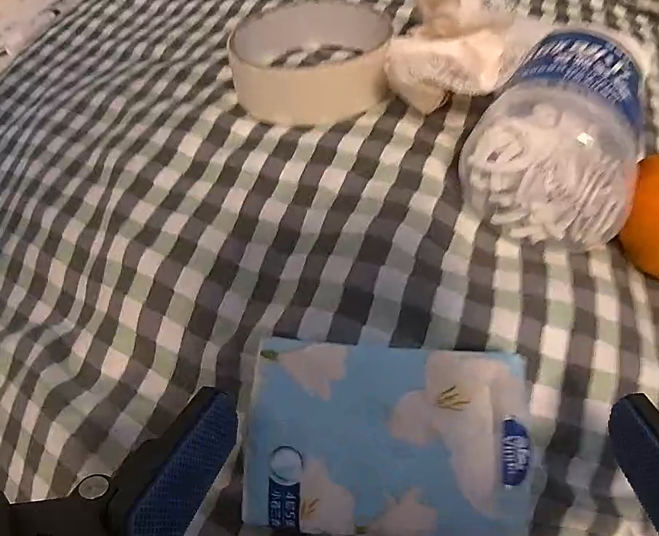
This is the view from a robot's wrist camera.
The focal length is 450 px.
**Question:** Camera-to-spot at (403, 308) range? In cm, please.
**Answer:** 13.8

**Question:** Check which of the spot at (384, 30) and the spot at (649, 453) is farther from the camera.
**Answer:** spot at (384, 30)

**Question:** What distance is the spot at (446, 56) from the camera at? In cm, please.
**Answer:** 15.9

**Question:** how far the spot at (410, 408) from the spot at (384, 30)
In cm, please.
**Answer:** 18.3

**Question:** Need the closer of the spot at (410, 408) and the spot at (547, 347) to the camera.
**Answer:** spot at (410, 408)

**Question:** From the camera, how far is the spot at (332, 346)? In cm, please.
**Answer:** 11.9

